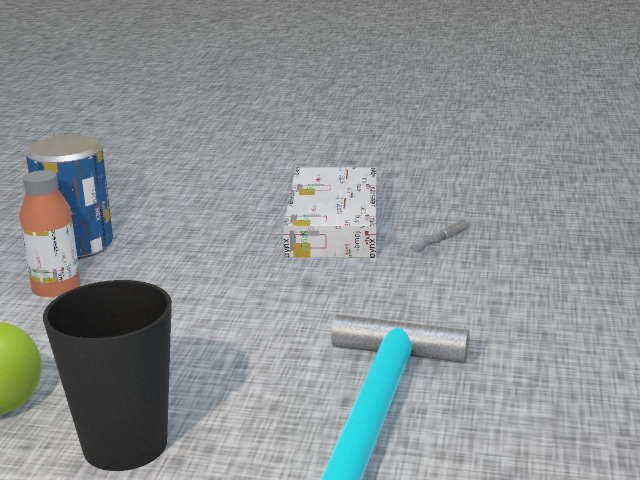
Query: Estimate how far from the lens pixel x=17, y=58 is. A rough figure will do. Use a full sentence.
Result: The depth at pixel x=17, y=58 is 1769mm.
Query: Estimate how far from the lens the can at pixel x=78, y=186 is. A rough figure will do. Use a full sentence.
Result: The depth at the can at pixel x=78, y=186 is 956mm.
Query: Estimate how far from the lens the hammer at pixel x=383, y=379 is. A rough figure will do. Use a full sentence.
Result: The depth at the hammer at pixel x=383, y=379 is 727mm.
Query: Estimate how far from the lens the cup at pixel x=114, y=369 is. A rough figure will do. Use a full sentence.
Result: The depth at the cup at pixel x=114, y=369 is 631mm.
